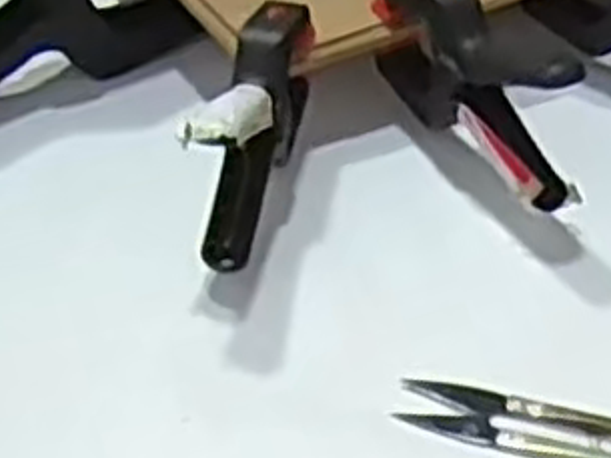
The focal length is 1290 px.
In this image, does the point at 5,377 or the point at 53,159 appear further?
the point at 53,159

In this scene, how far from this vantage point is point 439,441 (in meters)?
0.43

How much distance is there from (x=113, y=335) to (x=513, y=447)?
14.6 cm

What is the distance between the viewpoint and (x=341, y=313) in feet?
1.56

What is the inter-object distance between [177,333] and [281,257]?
5.3cm

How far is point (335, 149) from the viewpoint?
21.15 inches

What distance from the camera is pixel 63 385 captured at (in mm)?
446

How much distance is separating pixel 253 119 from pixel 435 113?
0.10 m

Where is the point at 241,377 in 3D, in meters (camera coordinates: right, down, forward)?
(-0.023, 0.052, 0.452)

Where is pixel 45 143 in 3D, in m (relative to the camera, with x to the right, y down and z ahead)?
(-0.110, -0.036, 0.538)

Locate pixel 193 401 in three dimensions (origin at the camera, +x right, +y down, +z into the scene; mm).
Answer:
(-39, 60, 443)

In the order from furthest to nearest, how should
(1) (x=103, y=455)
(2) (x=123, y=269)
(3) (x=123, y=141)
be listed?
(3) (x=123, y=141) → (2) (x=123, y=269) → (1) (x=103, y=455)

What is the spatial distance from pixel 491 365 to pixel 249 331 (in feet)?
0.29

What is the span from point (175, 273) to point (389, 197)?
3.74 inches

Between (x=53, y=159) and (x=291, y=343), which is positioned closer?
(x=291, y=343)

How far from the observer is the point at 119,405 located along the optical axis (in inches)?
17.37

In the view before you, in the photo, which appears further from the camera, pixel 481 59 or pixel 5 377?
pixel 481 59

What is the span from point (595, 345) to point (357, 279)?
89 millimetres

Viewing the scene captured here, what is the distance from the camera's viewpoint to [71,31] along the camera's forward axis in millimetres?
563

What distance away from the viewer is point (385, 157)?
0.54 metres

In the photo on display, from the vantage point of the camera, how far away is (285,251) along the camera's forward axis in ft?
1.62

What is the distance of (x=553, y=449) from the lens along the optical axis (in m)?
0.43

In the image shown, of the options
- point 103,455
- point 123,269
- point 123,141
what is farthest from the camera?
point 123,141
